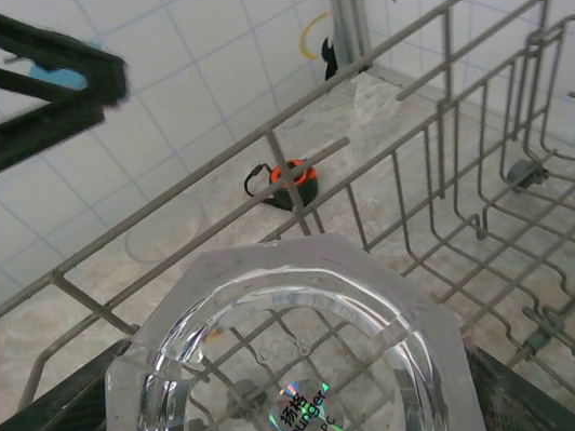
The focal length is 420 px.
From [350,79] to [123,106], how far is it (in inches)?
12.96

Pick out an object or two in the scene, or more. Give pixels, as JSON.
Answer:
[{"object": "clear cup", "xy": [303, 371]}]

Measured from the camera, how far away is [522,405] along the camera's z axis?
2.58 inches

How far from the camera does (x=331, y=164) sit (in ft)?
1.726

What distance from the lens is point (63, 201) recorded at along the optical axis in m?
0.540

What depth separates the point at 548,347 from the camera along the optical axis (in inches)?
12.85

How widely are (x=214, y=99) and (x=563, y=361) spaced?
49.2cm

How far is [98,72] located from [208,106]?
1.471 ft

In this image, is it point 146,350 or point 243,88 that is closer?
point 146,350

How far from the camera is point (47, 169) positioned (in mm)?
508

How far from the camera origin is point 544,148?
0.417 m

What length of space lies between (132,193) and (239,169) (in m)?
0.157

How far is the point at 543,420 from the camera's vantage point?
2.45 inches

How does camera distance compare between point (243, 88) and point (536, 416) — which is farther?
point (243, 88)

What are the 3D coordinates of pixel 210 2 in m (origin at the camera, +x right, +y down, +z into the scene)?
(-0.095, -0.262, 0.513)

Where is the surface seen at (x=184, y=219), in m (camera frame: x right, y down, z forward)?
(-0.131, 0.005, 0.537)

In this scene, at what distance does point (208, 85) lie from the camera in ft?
1.869

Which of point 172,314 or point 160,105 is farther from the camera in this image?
point 160,105
